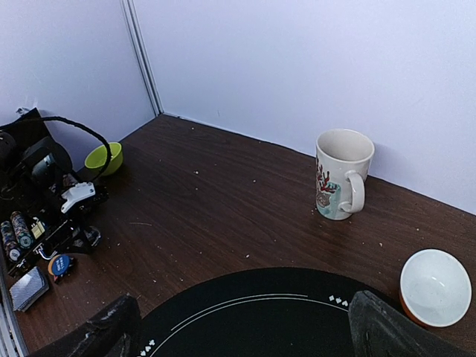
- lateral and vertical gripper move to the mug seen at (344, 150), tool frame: 16.9 centimetres right / 2.9 centimetres down.
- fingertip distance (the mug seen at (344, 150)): 35.9 centimetres.
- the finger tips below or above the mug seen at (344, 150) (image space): Below.
